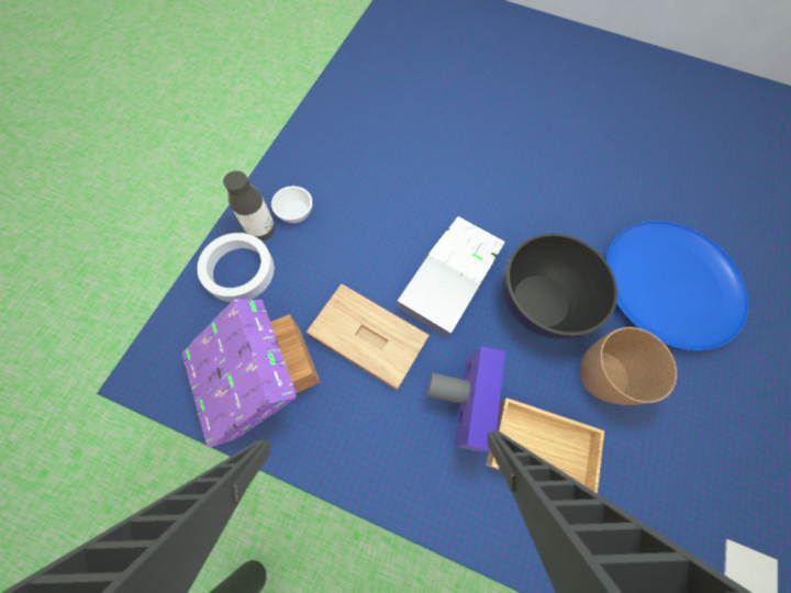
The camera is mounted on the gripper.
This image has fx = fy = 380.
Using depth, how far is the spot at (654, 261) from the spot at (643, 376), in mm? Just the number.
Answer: 197
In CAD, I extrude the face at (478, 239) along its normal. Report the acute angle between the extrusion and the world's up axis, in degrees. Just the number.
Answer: 17
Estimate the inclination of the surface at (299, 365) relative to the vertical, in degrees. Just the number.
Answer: 90
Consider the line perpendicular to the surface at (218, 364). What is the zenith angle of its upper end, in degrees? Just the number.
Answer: 41
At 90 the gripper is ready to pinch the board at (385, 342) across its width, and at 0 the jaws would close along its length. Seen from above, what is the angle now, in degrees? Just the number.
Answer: 33
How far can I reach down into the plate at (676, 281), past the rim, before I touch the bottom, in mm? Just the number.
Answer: 16
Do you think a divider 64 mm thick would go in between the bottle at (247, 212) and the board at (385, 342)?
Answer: Yes.
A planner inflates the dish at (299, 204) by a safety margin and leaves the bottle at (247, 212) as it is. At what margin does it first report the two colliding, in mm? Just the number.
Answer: 7
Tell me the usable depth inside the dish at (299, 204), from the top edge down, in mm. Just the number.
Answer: 22
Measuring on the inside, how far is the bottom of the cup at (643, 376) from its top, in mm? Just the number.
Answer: 75
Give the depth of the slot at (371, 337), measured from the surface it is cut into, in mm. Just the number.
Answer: 11
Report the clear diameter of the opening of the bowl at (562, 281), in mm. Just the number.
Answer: 136
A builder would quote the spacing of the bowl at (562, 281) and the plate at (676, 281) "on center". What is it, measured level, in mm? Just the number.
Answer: 203
